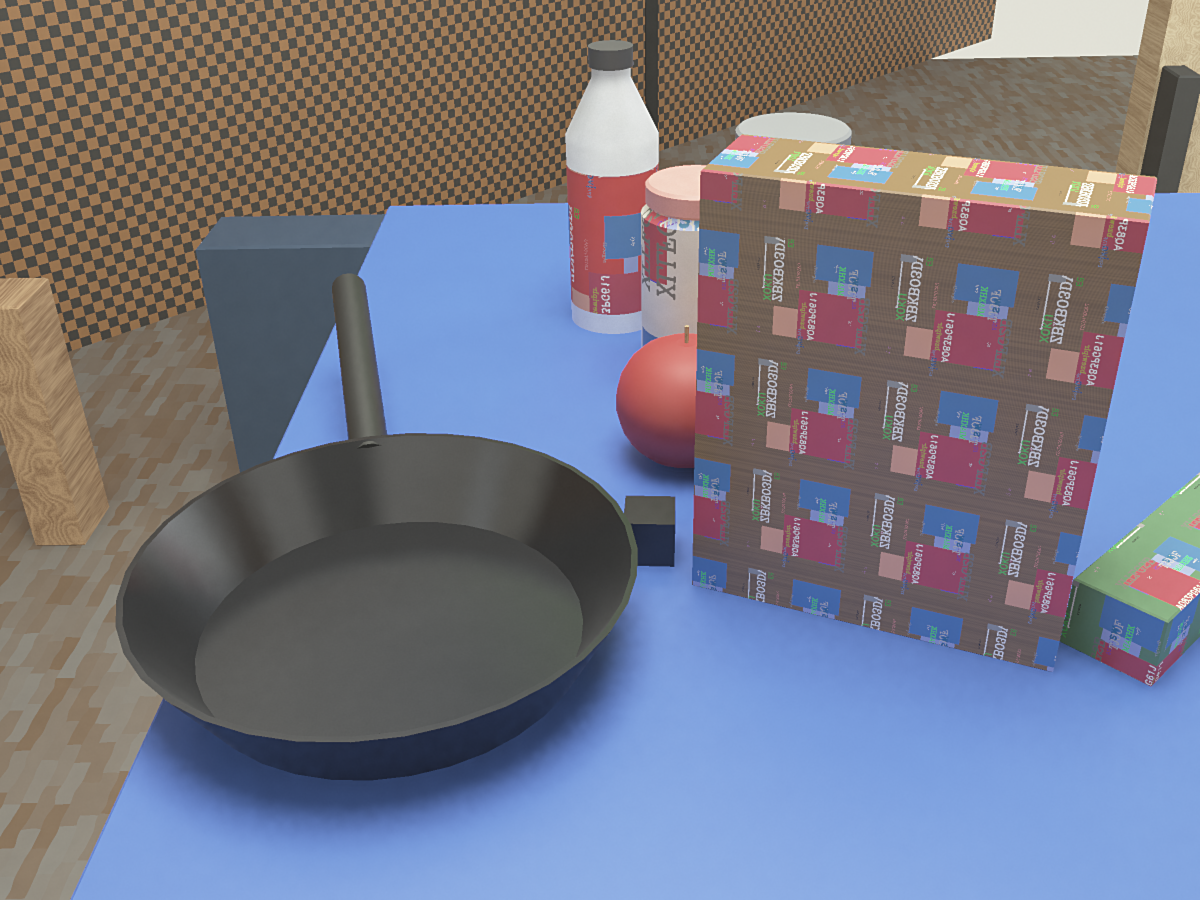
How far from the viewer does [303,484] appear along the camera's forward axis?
671mm

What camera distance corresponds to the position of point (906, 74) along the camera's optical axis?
480.4cm

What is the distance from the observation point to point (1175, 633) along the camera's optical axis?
0.56 metres

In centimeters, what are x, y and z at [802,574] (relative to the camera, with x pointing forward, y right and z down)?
(60.4, 9.8, 6.1)

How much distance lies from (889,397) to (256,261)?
163.0 cm

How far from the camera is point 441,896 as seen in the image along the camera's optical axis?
0.47 metres

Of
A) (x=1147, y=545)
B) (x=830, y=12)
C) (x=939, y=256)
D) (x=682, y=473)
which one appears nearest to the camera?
(x=939, y=256)

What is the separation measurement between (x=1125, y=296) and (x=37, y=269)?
268.7 cm

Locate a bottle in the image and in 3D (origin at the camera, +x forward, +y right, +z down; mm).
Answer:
(608, 192), at (841, 6, -174)

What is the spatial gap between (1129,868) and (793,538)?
20.1 cm

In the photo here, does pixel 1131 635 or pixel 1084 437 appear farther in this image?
pixel 1131 635

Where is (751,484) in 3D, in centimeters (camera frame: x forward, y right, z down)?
(59.1, 7.2, 1.6)

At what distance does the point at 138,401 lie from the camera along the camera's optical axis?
2.63 meters

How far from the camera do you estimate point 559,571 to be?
642 mm

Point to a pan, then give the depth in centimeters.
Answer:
(378, 591), 63.1 centimeters

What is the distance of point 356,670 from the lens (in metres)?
0.58

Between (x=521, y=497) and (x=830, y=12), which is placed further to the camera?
(x=830, y=12)

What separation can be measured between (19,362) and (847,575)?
68.97 inches

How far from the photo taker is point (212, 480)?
7.700ft
